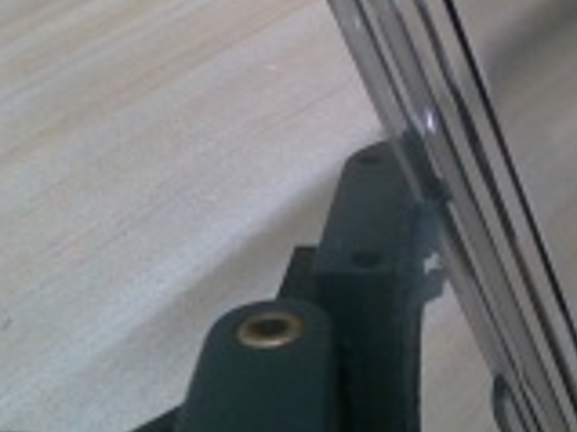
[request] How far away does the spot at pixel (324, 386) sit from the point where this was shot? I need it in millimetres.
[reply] 64 mm
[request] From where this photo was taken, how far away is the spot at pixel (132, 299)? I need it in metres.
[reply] 0.164 m
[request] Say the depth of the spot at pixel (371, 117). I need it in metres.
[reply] 0.189 m
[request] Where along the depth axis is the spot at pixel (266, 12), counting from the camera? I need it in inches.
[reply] 8.0 in
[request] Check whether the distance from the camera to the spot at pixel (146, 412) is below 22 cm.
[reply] yep
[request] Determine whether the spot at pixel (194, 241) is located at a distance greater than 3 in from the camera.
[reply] yep
